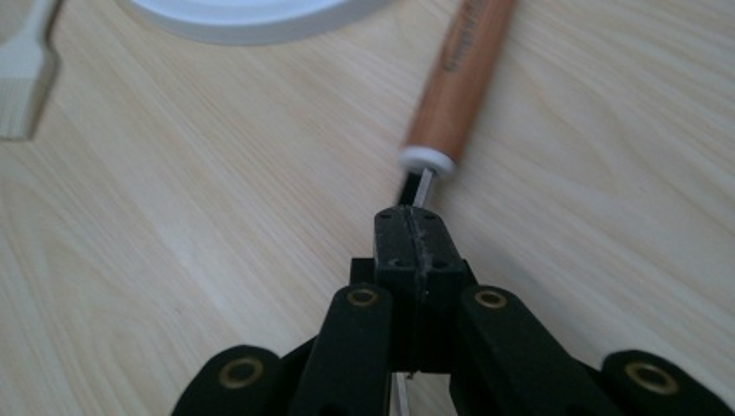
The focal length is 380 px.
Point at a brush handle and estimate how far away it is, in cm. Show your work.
Pixel: (449, 104)
Endpoints: (432, 74), (482, 92)
Size in pixels = √((482 - 432)² + (92 - 74)²) = 53 px
Physical size ≈ 2.0 cm
Depth = focal length × physical size / size in pixels = 380 × 2.0 / 53 = 14.3 cm
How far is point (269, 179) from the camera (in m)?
0.151
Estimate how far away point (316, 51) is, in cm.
16.7
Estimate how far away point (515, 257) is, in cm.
13.0
